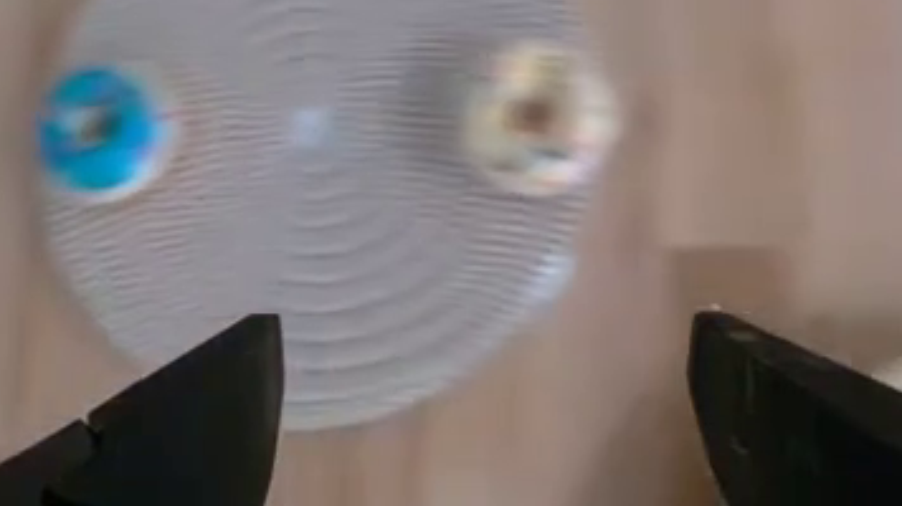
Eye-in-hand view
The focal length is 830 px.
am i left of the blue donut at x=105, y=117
nope
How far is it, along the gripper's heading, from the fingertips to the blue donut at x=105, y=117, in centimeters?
about 16.7 cm
